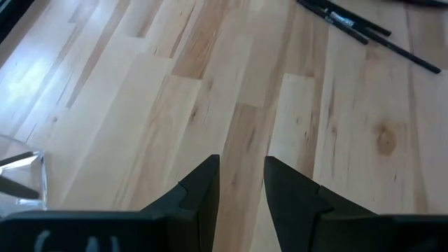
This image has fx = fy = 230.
Operator: relative position of the holder at (x=25, y=176) wrt fingertips in gripper coords
1. left by 8.1 in, up by 2.5 in, forward by 3.6 in
2. right by 8.1 in, down by 2.5 in, forward by 3.6 in
3. left by 8.1 in, down by 2.5 in, forward by 3.6 in
4. right by 8.1 in, up by 2.5 in, forward by 3.6 in
Robot: 3. left by 8.1 in, down by 2.5 in, forward by 3.6 in
